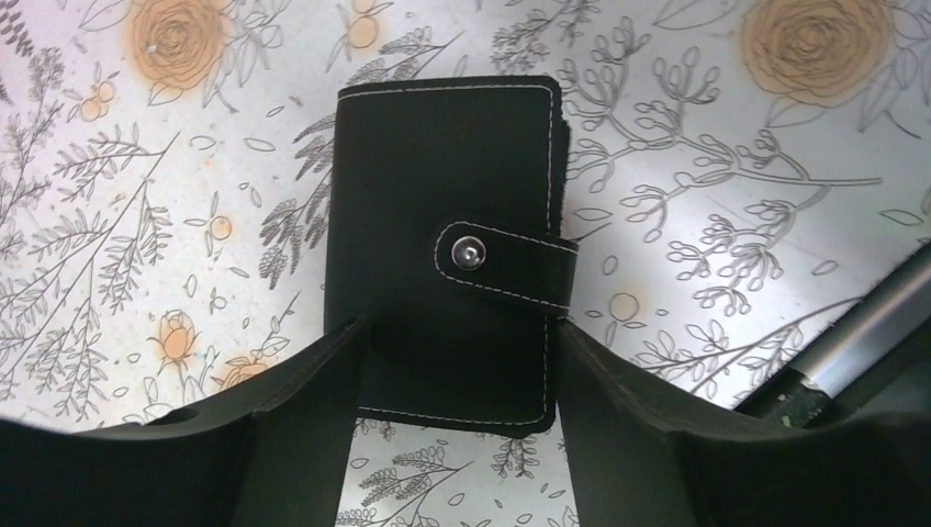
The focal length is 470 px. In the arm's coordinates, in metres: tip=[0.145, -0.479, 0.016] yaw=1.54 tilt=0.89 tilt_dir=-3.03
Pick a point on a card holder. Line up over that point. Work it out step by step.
Card holder: at (450, 258)
Spot straight below the gripper: (461, 327)
Gap right in the image ~ -0.001 m
Gap up in the image ~ 0.021 m
Image right, in the arm's axes = (cos(yaw), sin(yaw)) = (cos(1.54), sin(1.54)) = (0.031, 1.000)
Image up, in the arm's axes = (-sin(yaw), cos(yaw)) = (-1.000, 0.031)
Move = gap right * image right + gap up * image up = -0.001 * (0.031, 1.000) + 0.021 * (-1.000, 0.031) = (-0.021, 0.000) m
New position = tip + move = (0.145, -0.479) + (-0.021, 0.000) = (0.124, -0.479) m
Distance to move = sqrt((-0.021)**2 + 0.000**2) = 0.021 m
Lined up to begin with (within 0.02 m)? 0.021 >= 0.02, so no
